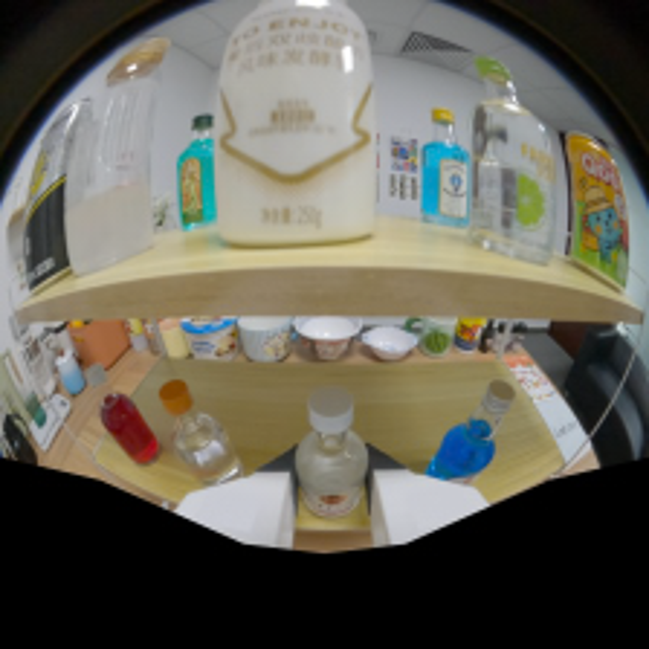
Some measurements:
The distance from the camera to the blue bottle near column 447, row 172 is 131 mm.
Measured from the camera, the orange stopper near column 175, row 395 is 114 mm away.
Pixel column 354, row 352 appears at a camera distance of 604 mm.
The range from the camera to the small turquoise bottle near column 195, row 175 is 142 mm.
Looking at pixel column 424, row 259 and pixel column 140, row 433, the one further back is pixel column 140, row 433.
The z-distance from the camera to the wooden shelf near column 334, row 276 is 47 mm.
The range from the camera to pixel column 415, row 172 is 1517 mm.
